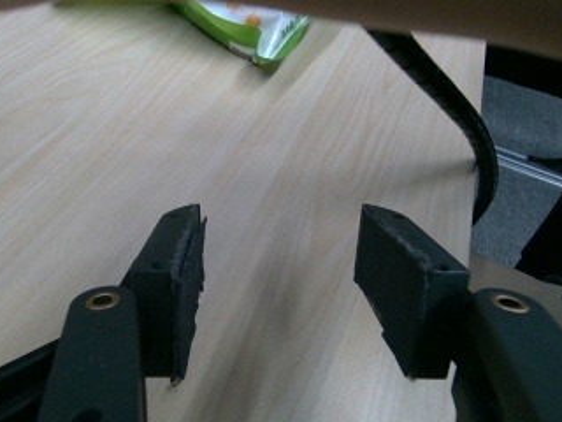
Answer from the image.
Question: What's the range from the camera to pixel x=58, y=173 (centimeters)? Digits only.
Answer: 18.6

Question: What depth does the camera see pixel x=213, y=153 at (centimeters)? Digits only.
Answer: 21.2

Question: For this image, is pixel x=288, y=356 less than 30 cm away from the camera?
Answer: yes

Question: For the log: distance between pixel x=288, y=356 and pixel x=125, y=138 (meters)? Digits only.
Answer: 0.145

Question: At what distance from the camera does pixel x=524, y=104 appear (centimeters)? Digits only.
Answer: 148.5

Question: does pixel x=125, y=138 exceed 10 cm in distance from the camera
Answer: yes

